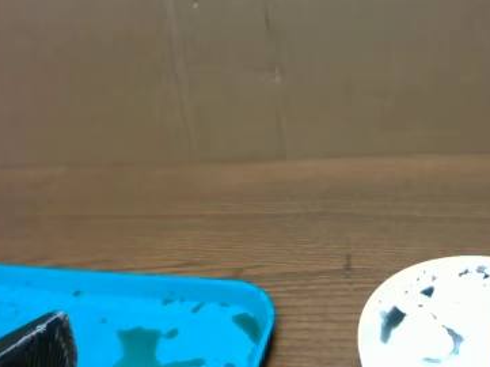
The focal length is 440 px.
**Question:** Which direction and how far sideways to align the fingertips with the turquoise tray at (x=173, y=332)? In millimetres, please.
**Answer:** left 90

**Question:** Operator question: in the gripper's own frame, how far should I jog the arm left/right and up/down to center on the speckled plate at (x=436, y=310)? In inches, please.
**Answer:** right 4.4; down 6.1

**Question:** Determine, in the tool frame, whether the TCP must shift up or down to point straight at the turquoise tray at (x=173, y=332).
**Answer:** down

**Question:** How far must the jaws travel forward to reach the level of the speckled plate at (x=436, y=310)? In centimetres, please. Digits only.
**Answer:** 18.3

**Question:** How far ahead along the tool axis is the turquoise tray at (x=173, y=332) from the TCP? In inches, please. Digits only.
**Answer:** 7.8

